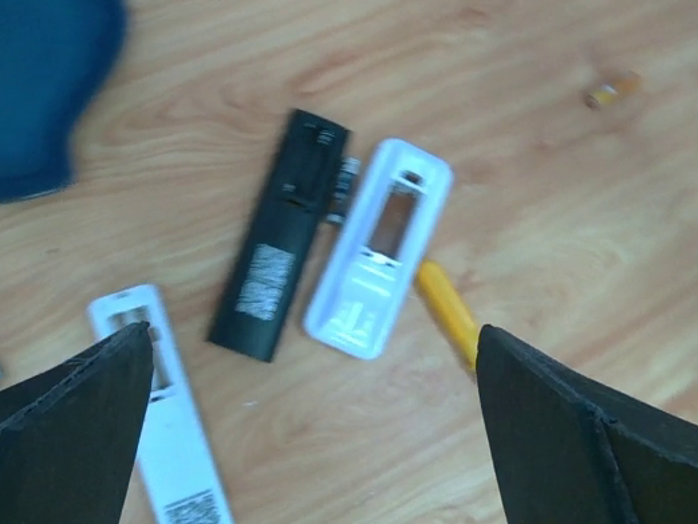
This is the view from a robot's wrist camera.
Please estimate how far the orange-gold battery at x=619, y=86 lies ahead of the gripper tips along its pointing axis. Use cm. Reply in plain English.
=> Along the gripper's pointing direction, the orange-gold battery at x=619, y=86 lies ahead of the fingertips by 27.4 centimetres.
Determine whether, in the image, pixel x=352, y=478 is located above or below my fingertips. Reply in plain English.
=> In the image, pixel x=352, y=478 is below the fingertips.
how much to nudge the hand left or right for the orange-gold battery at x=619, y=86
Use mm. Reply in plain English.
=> Lining my fingers up with the orange-gold battery at x=619, y=86 takes a sideways move of 212 millimetres to the right.
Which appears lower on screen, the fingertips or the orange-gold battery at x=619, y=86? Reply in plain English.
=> In the photo, the fingertips appear lower than the orange-gold battery at x=619, y=86.
